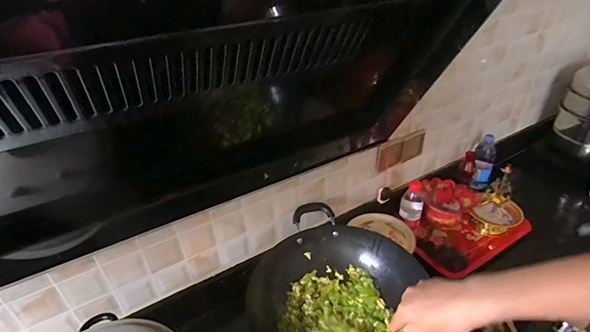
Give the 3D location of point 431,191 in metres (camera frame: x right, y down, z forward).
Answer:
(0.436, 0.082, 1.091)

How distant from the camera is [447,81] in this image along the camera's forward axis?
0.95 m

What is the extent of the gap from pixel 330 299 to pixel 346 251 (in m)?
0.12

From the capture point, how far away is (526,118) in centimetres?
131.8

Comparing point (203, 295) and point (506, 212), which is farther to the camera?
point (506, 212)

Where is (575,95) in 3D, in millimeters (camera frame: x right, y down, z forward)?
(1006, -251, 1222)

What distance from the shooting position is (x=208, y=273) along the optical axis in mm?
807

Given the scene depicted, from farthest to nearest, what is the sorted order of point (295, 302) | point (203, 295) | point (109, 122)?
point (203, 295), point (295, 302), point (109, 122)

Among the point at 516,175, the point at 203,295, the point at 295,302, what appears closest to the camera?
the point at 295,302

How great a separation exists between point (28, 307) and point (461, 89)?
115.1cm

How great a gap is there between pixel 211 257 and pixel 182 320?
0.17 metres

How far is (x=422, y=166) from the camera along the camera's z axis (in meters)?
1.11

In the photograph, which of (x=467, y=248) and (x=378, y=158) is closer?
(x=378, y=158)

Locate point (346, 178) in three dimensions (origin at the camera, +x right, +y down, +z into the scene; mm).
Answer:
(141, 35, 931)

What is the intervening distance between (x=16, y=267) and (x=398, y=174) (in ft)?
3.17

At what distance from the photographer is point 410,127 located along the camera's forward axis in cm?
96.4

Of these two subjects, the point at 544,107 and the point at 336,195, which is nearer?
the point at 336,195

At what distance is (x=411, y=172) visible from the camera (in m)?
1.09

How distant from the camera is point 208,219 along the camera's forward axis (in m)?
0.74

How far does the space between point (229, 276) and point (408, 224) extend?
540 mm

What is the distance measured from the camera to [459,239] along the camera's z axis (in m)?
1.06

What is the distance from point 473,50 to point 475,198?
445 mm

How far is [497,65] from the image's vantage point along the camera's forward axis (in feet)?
3.63
